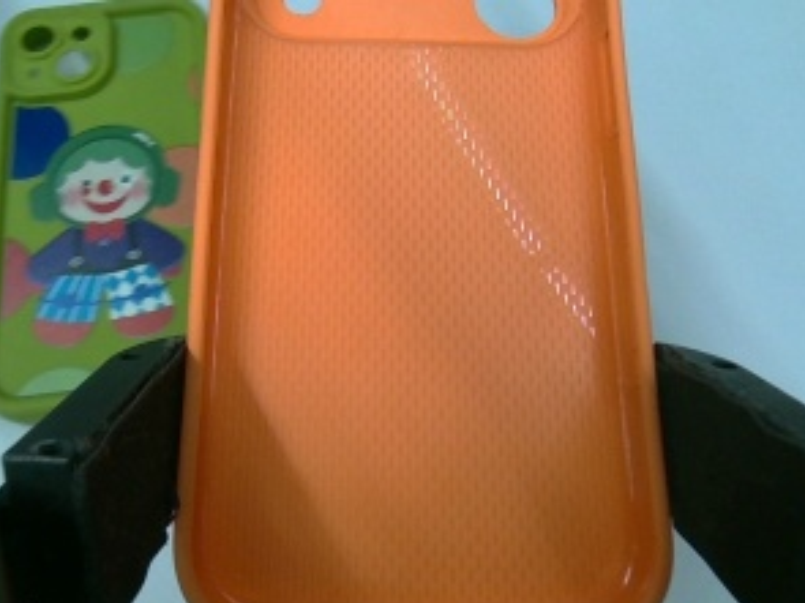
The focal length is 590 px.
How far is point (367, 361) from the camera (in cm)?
8.7
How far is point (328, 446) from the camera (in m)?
0.084
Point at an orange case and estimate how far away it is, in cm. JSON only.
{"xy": [424, 500], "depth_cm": 8.2}
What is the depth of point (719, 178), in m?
0.206
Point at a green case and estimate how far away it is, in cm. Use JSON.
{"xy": [102, 61], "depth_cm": 20.4}
